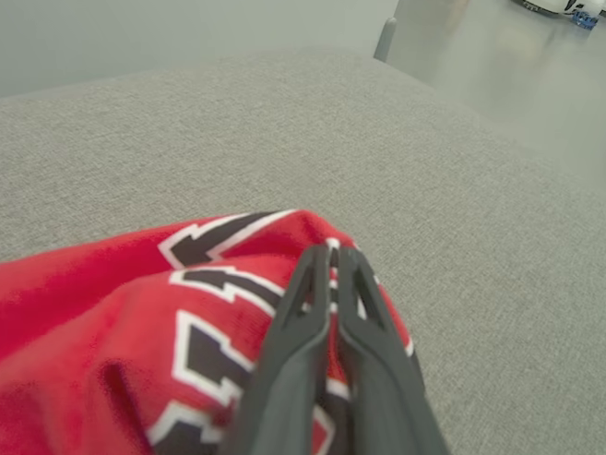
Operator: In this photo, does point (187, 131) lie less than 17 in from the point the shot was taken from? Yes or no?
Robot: yes
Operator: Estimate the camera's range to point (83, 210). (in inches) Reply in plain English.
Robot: Maybe 8.7 in.
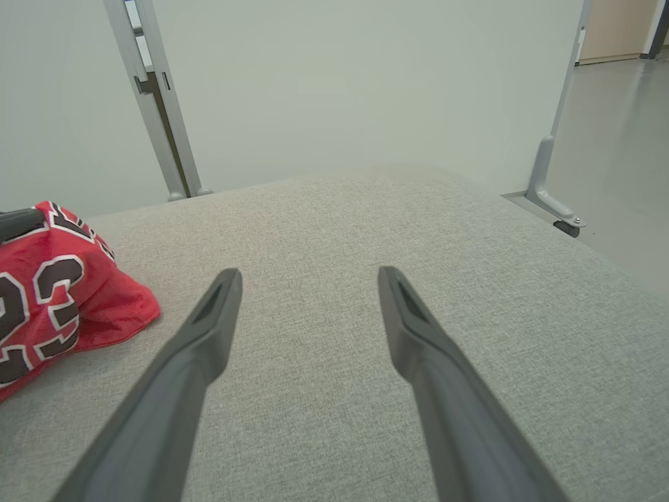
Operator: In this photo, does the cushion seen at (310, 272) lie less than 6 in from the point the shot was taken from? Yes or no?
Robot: no
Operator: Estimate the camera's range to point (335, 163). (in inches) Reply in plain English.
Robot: Maybe 34.9 in.
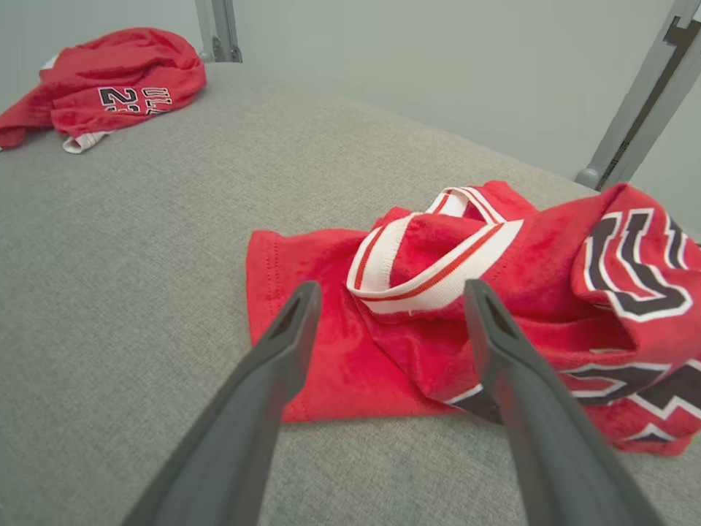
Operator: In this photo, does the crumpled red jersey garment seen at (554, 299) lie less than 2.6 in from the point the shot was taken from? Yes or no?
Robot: no
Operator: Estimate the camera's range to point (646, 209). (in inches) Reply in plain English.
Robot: Maybe 5.1 in.
